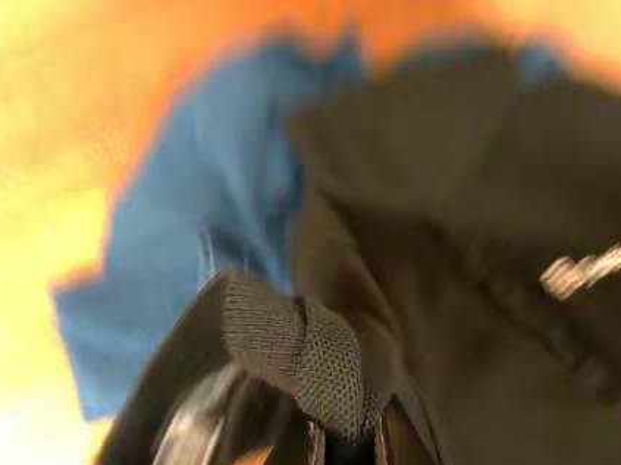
The spot at pixel 504,107 sits 313 millimetres from the camera.
From the viewpoint of this photo, the royal-blue T-shirt at pixel 198,228 is 289 millimetres away.
In the real scene, the royal-blue T-shirt at pixel 198,228 and the black T-shirt at pixel 554,360 are separated by 223 millimetres, point to point.
The photo places the black T-shirt at pixel 554,360 at a depth of 264 millimetres.
Checking the spot at pixel 336,402 against the spot at pixel 31,389, the one with less depth is the spot at pixel 336,402.
The segment joining the spot at pixel 31,389 and the spot at pixel 228,79 has a length of 206 millimetres.
In camera coordinates, the spot at pixel 228,79 has a depth of 301 millimetres.
